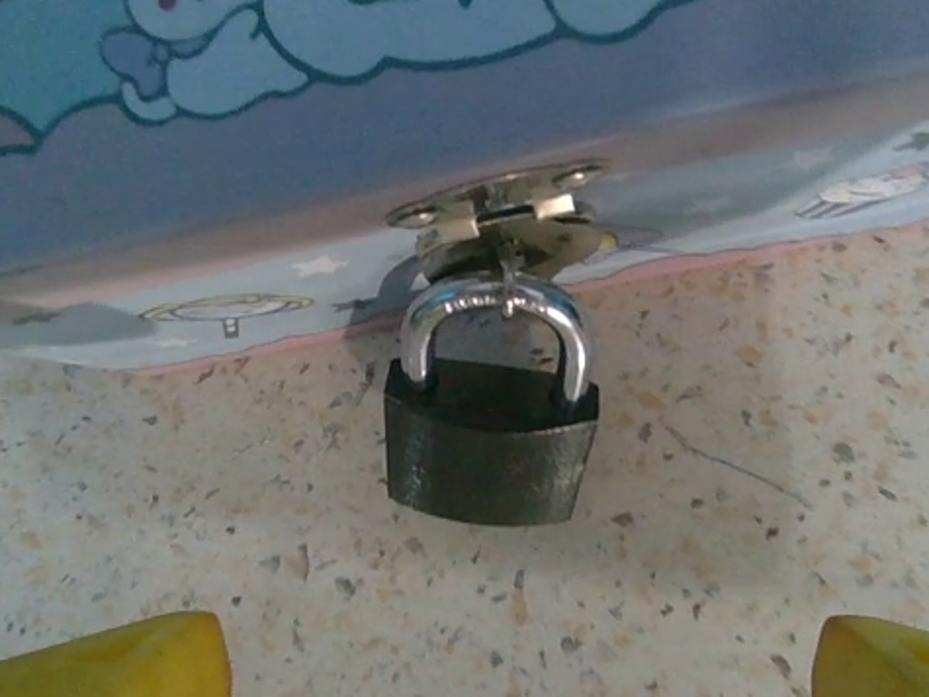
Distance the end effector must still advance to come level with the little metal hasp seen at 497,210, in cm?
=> 1.2 centimeters
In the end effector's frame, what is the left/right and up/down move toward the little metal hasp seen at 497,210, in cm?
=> Left 0.2 centimeters / up 5.2 centimeters
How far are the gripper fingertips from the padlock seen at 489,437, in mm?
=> 31 millimeters
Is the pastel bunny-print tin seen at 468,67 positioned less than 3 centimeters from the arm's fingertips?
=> No
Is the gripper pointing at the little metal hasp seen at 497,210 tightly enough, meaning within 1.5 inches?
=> No
